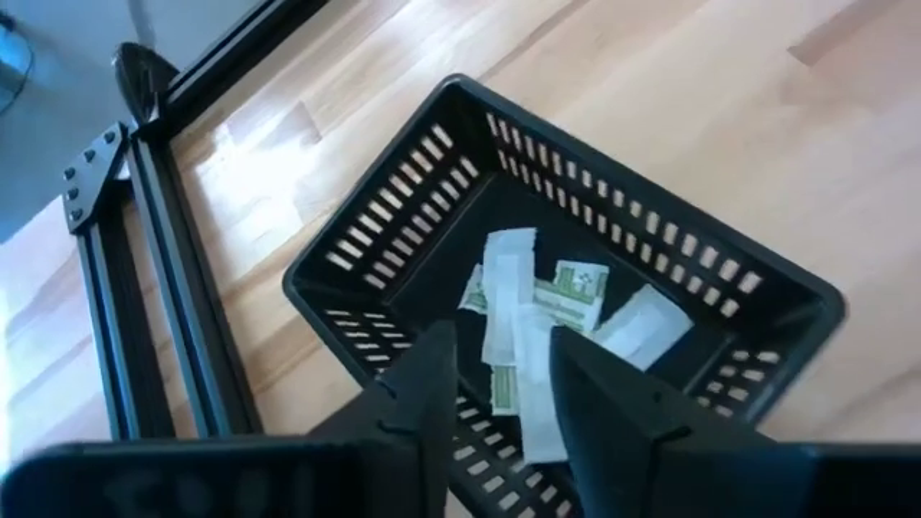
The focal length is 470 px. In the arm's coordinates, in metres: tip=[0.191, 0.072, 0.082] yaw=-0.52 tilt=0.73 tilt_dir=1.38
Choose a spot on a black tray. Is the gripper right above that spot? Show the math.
Black tray: at (577, 288)
Where the gripper would land: (552, 379)
Offset right in the image ≈ 0.014 m
Offset up in the image ≈ 0.034 m
Image right, in the arm's axes = (cos(yaw), sin(yaw)) = (cos(-0.52), sin(-0.52)) = (0.868, -0.497)
Image up, in the arm's axes = (-sin(yaw), cos(yaw)) = (0.497, 0.868)
Move = offset right × image right + offset up × image up = 0.014 × (0.868, -0.497) + 0.034 × (0.497, 0.868) = (0.029, 0.023) m
New position = tip + move = (0.191, 0.072) + (0.029, 0.023) = (0.220, 0.095) m
Length of the move = √(0.029² + 0.023²) = 0.037 m
Lined up (within 0.02 m)? 0.037 ≥ 0.02, so no
